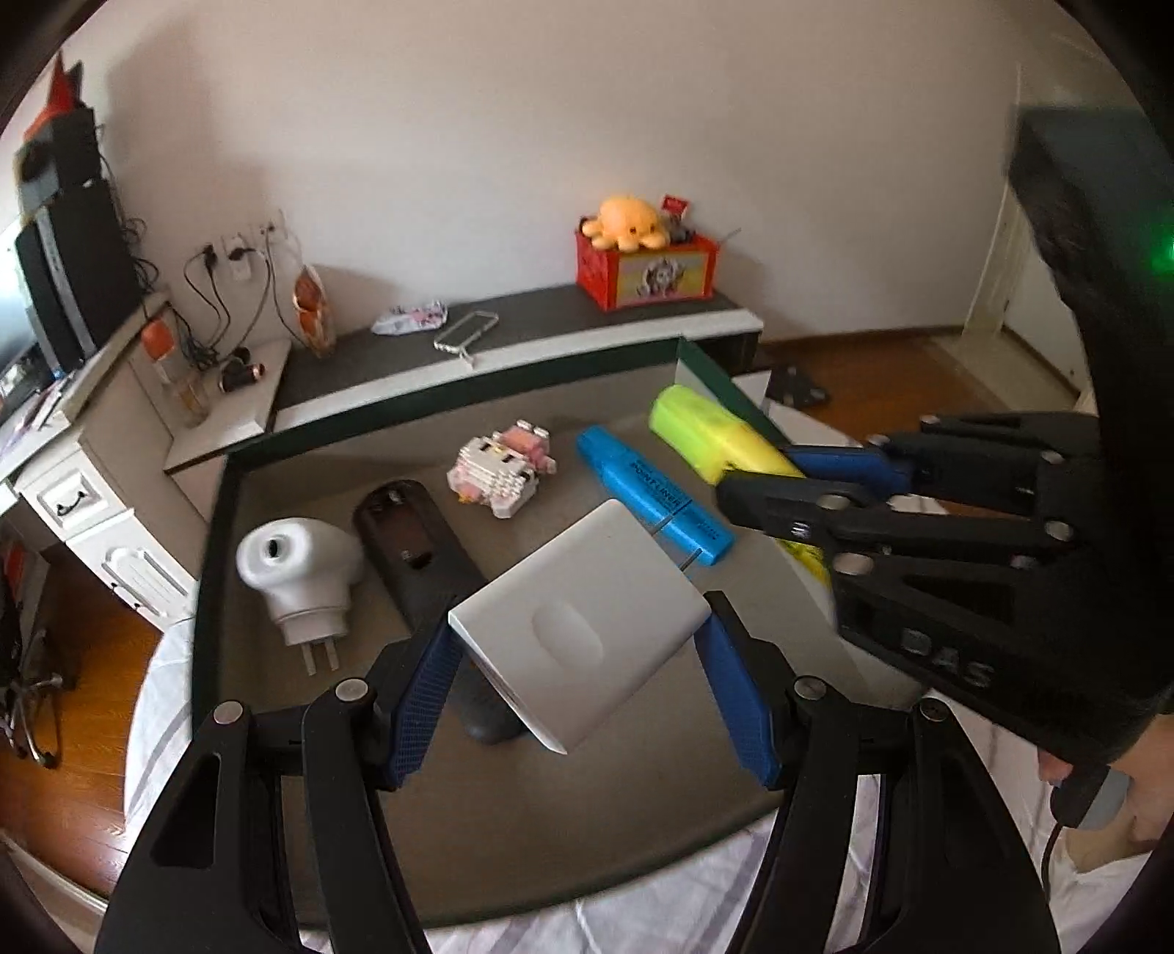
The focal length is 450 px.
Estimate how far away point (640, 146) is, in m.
0.905
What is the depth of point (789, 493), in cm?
11.3
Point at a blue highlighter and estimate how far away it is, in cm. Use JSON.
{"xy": [637, 485], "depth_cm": 22.1}
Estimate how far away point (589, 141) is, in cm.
86.5
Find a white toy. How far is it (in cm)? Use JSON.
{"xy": [495, 472], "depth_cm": 21.3}
